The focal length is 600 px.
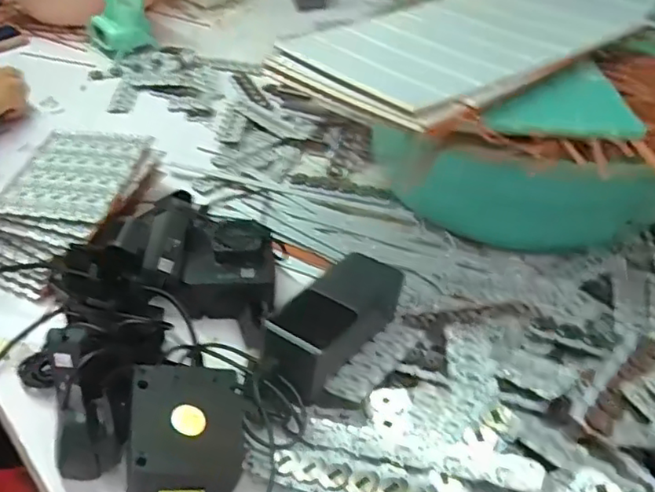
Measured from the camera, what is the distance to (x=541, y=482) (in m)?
0.350

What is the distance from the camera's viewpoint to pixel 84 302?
43.9cm

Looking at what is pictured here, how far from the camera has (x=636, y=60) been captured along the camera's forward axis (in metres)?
0.551

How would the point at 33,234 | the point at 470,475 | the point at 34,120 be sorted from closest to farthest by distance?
the point at 470,475 < the point at 33,234 < the point at 34,120

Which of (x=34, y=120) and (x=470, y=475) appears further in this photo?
(x=34, y=120)

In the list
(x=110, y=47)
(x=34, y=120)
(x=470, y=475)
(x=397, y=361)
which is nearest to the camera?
(x=470, y=475)

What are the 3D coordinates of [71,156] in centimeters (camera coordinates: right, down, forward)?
(-26.3, -9.1, 58.9)

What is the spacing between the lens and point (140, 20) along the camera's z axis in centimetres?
88.8

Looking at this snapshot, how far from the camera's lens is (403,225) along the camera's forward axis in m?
0.601

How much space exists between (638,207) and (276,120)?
0.391 m

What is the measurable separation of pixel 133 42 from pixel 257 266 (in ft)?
1.810

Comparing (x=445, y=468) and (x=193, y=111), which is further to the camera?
(x=193, y=111)

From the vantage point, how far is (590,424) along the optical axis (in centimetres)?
38.4

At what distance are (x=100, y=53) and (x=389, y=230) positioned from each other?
58.7 centimetres

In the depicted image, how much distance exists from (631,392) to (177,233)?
1.144 feet

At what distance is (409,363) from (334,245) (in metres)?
0.148

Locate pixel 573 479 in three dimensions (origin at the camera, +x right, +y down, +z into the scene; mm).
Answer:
(138, 134, 352)

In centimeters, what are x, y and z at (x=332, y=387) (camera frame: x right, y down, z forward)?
(0.2, 10.2, 42.5)

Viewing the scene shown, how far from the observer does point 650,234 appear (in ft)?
1.964

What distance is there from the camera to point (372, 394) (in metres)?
0.423

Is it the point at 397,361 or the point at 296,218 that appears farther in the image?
the point at 296,218

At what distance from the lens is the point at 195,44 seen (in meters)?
0.920

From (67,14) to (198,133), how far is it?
0.527 m
